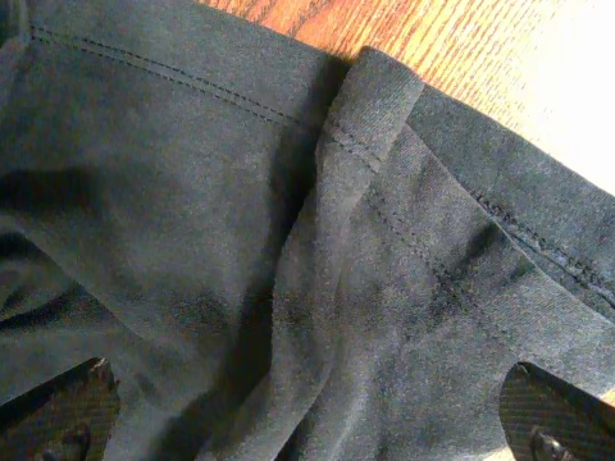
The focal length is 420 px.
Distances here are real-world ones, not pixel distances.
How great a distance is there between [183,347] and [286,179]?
79 millimetres

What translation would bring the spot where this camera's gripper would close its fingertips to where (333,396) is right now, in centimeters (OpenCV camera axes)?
(1.0, 2.6, 5.7)

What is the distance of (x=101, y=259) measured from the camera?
0.509 feet

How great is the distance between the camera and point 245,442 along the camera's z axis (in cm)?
16.1

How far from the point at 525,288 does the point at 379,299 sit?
0.045 m

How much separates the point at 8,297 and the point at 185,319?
0.076 meters

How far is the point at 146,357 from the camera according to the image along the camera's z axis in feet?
0.550

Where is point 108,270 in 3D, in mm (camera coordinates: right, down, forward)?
(-75, 15, 156)

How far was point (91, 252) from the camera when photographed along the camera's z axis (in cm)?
15.5

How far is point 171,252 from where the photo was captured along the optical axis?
0.497 feet

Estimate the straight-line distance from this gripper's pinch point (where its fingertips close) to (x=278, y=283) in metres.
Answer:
0.054

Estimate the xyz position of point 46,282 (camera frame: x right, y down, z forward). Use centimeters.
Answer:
(-10.3, 2.1, 16.4)

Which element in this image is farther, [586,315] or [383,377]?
[383,377]

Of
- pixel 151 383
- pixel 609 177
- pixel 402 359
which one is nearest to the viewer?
pixel 609 177

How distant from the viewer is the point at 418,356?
0.144 meters

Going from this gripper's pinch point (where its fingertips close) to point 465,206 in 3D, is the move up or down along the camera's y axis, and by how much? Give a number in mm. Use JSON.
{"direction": "up", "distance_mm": 42}

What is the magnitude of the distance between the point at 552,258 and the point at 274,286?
89mm

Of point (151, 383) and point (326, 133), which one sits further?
point (151, 383)

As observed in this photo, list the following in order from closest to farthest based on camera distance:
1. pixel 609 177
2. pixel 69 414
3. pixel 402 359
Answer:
pixel 69 414
pixel 609 177
pixel 402 359

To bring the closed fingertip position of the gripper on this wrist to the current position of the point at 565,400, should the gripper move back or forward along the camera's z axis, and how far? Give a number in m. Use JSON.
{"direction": "back", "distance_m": 0.022}

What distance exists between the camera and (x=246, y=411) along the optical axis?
0.163 metres

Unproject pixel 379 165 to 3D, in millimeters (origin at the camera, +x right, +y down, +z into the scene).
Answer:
(22, -20, 126)

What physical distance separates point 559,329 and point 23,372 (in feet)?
0.695

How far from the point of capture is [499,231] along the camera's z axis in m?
0.127

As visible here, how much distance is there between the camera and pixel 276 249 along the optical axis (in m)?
0.145

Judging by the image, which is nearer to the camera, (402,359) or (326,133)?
(326,133)

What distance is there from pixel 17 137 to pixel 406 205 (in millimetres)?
139
